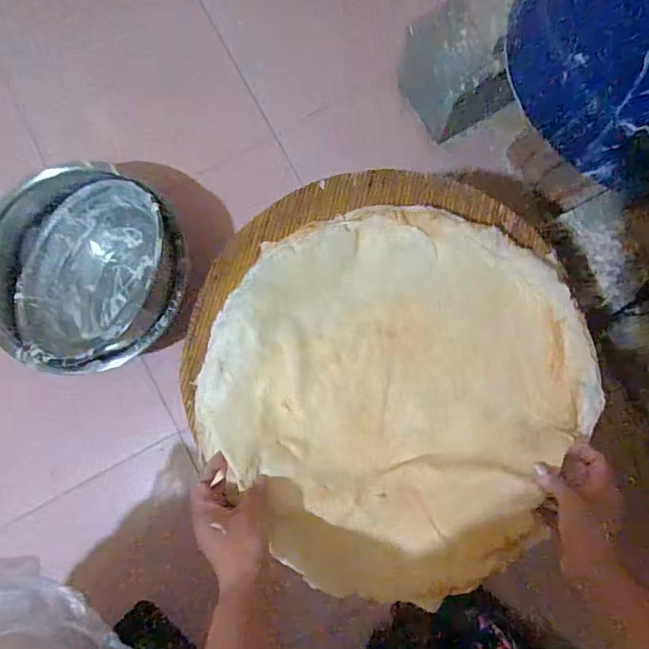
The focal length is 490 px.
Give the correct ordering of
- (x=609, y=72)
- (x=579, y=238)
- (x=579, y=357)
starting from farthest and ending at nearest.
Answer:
(x=579, y=238), (x=609, y=72), (x=579, y=357)

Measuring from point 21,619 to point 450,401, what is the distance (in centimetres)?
60.3

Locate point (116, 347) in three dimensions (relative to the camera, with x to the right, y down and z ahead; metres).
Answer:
(-0.408, 0.045, 0.963)

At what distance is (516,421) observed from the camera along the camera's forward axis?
553 millimetres

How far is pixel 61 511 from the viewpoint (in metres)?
1.072

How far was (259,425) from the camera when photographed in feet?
1.828

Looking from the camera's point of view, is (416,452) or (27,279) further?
(27,279)

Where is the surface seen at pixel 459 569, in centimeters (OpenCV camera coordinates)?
(15.0, 27.2, 53.4)

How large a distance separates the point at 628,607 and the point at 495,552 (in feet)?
0.419

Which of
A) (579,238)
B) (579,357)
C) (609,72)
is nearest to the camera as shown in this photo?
(579,357)

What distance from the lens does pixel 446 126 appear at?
3.351ft

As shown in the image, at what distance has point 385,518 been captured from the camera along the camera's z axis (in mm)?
537

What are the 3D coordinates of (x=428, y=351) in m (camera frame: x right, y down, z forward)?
(0.124, 0.032, 0.578)

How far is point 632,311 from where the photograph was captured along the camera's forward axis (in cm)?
87.1

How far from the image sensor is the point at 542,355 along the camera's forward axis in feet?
1.827

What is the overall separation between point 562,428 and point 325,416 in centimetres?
26.6

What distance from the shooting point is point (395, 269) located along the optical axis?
57.4 cm

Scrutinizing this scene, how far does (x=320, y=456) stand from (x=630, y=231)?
0.660 metres

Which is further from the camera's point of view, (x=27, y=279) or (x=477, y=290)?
(x=27, y=279)

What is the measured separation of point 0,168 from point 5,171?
12 mm

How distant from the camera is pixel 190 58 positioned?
119.2 centimetres

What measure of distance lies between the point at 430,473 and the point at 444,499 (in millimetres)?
33

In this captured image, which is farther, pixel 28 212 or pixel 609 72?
pixel 28 212
